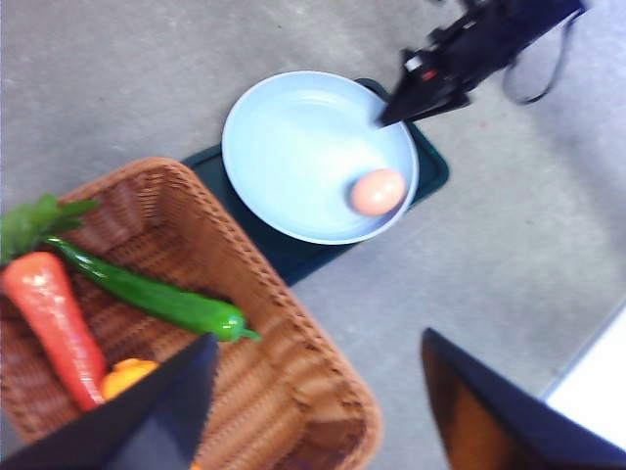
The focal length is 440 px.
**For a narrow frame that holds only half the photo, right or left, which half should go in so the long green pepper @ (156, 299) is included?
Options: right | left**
left

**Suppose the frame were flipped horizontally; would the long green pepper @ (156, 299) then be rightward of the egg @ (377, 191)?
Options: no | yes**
yes

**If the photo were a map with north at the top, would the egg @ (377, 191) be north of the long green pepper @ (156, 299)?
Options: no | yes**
yes

